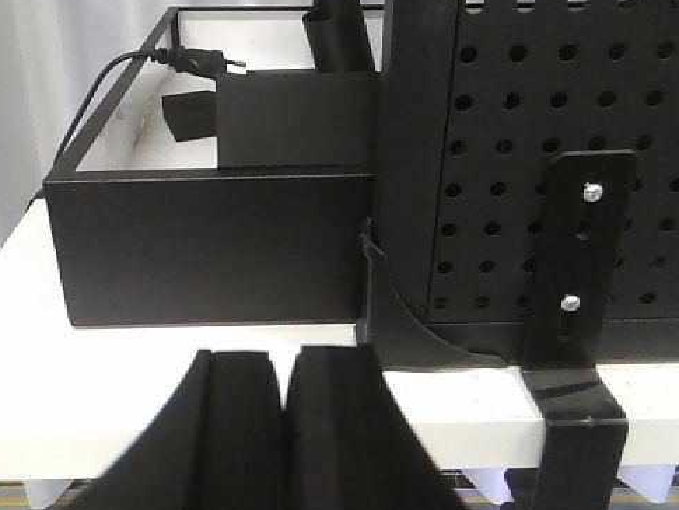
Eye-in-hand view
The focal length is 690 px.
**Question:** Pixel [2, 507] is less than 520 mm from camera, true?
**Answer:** nope

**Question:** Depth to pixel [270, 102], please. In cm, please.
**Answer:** 28.2 cm

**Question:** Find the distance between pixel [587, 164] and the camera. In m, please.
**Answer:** 0.249 m

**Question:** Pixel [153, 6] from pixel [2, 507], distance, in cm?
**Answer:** 93.4 cm

